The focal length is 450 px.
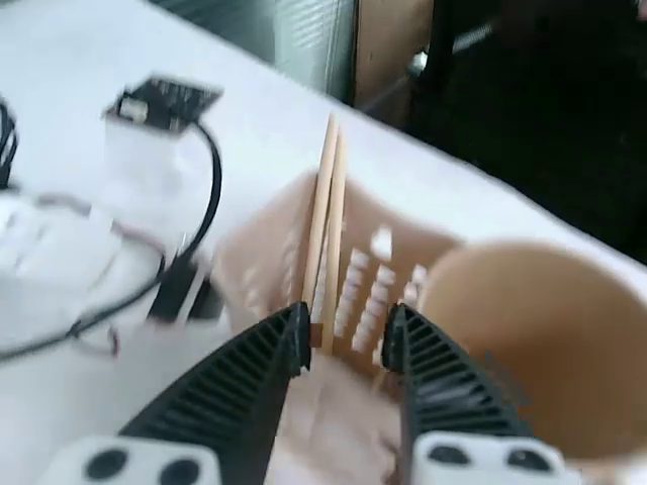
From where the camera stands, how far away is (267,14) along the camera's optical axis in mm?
909

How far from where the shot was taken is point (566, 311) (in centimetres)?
17.6

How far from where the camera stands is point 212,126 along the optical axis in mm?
450

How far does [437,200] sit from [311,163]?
0.12 meters

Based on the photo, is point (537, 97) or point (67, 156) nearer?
point (67, 156)

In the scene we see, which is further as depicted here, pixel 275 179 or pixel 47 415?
pixel 275 179

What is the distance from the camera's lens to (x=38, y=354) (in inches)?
11.94

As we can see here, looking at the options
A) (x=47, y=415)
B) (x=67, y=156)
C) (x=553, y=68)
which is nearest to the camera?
(x=47, y=415)

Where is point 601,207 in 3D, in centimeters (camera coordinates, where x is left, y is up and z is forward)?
(-37.4, 4.9, 63.9)

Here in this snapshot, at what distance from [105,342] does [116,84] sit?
11.36 inches

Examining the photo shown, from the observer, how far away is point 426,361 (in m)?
0.10

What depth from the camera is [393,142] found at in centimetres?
45.8

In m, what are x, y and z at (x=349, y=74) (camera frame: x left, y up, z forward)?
(-0.040, 0.426, 1.153)

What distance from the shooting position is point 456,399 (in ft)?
0.30

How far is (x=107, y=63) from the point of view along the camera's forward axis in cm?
49.1

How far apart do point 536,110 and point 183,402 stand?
64.3cm

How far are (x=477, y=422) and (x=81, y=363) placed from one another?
296mm

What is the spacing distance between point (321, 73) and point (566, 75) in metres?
0.66

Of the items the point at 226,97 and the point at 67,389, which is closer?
the point at 67,389

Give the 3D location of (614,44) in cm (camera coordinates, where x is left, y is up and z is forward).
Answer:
(-31.8, 22.5, 51.6)

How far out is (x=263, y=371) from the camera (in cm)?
10.1

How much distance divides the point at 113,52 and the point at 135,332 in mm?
345

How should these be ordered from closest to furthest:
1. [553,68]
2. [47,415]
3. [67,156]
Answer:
[47,415], [67,156], [553,68]
